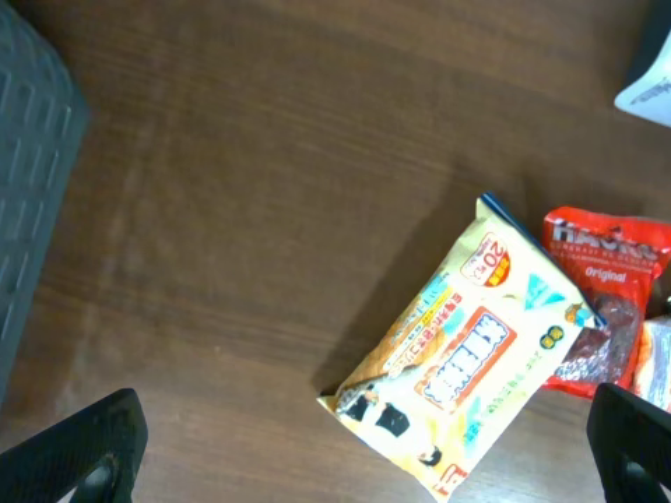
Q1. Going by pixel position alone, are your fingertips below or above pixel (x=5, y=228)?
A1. below

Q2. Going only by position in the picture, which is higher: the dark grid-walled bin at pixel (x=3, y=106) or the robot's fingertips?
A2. the dark grid-walled bin at pixel (x=3, y=106)

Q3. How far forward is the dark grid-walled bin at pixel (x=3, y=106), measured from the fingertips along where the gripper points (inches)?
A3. 6.9 in

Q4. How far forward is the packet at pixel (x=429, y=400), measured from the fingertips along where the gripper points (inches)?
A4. 7.5 in

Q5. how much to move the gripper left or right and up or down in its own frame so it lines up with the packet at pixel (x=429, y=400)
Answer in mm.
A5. right by 46 mm and down by 181 mm

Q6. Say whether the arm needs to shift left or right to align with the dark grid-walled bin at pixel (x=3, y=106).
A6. left

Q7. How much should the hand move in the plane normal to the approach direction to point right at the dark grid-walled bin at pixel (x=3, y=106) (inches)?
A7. left by 7.6 in and up by 1.5 in

